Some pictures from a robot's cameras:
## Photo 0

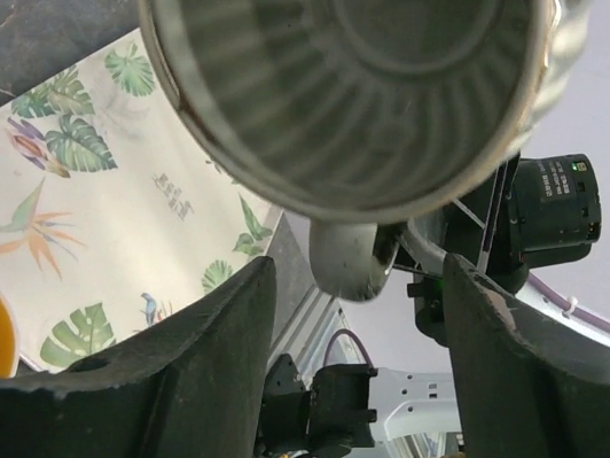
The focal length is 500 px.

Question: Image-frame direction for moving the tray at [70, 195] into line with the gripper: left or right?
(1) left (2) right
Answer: 2

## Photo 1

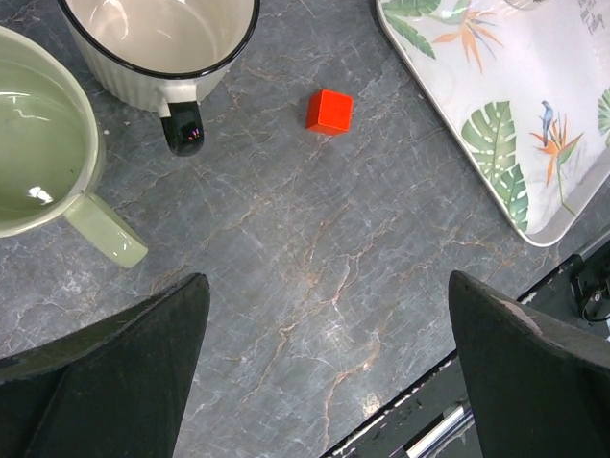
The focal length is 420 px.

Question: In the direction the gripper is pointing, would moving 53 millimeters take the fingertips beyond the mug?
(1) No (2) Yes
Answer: 1

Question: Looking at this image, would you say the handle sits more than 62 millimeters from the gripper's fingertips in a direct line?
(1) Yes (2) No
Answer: 1

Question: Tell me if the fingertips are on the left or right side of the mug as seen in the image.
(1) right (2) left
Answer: 1

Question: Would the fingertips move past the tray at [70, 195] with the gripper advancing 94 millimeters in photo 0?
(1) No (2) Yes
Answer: 1

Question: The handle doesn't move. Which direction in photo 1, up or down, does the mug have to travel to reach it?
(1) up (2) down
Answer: 2

